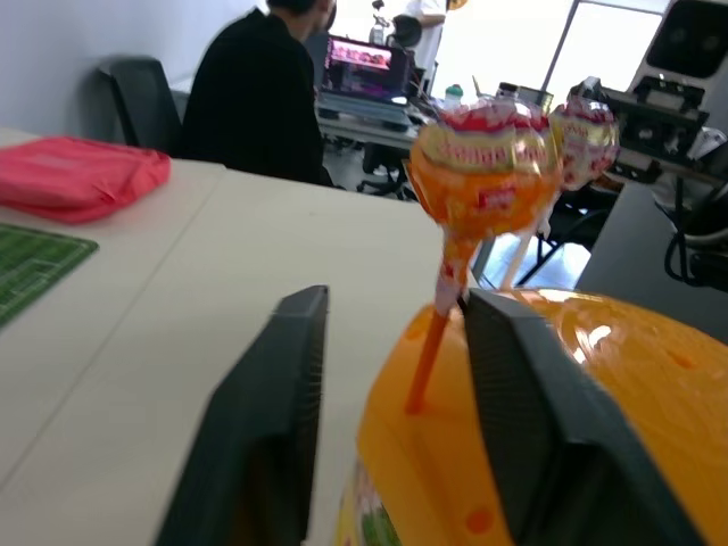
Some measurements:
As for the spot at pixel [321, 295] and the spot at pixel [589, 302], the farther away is the spot at pixel [589, 302].
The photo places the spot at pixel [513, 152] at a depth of 11.2 centimeters.
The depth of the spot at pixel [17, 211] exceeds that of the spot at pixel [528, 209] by 43.2 centimeters.
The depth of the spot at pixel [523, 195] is 11.2 centimeters.
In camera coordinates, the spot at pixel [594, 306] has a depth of 14.3 centimeters.
